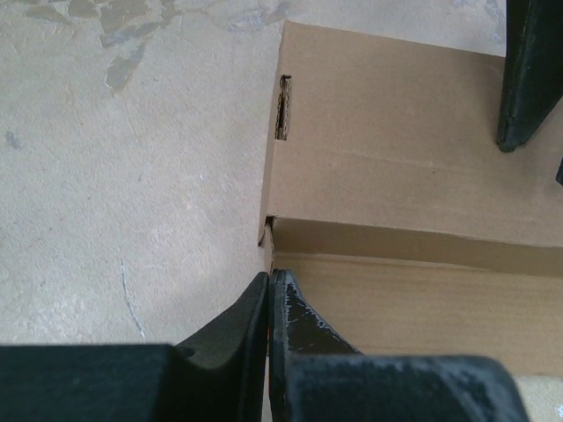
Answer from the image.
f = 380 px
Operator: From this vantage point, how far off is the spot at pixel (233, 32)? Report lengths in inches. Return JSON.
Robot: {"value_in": 8.7}
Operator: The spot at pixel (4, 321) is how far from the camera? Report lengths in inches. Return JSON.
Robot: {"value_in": 6.3}
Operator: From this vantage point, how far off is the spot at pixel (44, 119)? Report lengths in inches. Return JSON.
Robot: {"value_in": 7.5}
